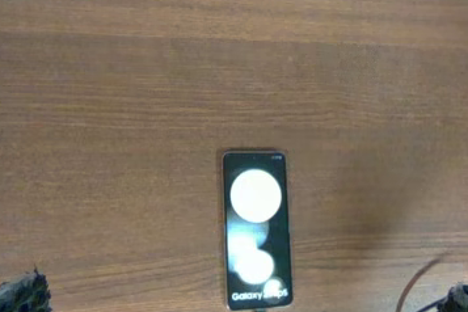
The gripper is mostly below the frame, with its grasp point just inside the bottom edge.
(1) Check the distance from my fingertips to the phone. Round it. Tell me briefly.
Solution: My estimate: 36 cm.
